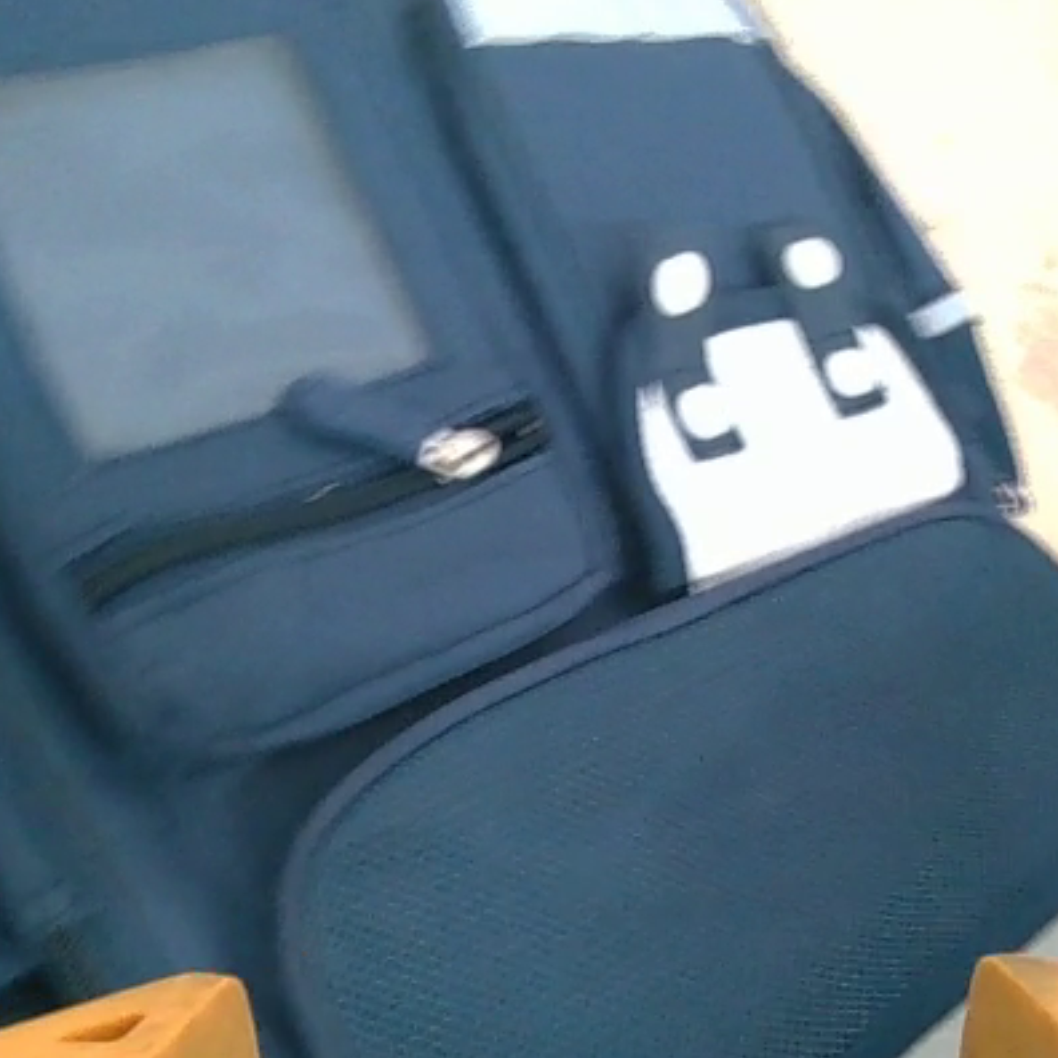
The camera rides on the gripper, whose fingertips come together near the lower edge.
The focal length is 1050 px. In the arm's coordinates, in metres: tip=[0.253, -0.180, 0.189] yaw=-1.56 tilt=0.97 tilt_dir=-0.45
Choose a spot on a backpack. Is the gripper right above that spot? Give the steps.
Backpack: at (762, 877)
Going straight down, the gripper lands at: (284, 1031)
Gap right in the image ≈ 0.098 m
Gap up in the image ≈ 0.033 m
Image right, in the arm's axes = (cos(yaw), sin(yaw)) = (cos(-1.56), sin(-1.56)) = (0.011, -1.000)
Image up, in the arm's axes = (-sin(yaw), cos(yaw)) = (1.000, 0.011)
Move = gap right × image right + gap up × image up = 0.098 × (0.011, -1.000) + 0.033 × (1.000, 0.011) = (0.034, -0.098) m
Goal = tip + move = (0.253, -0.180) + (0.034, -0.098) = (0.287, -0.278) m
Distance to move = √(0.034² + (-0.098)²) = 0.104 m
Lined up (within 0.02 m)? 0.104 ≥ 0.02, so no
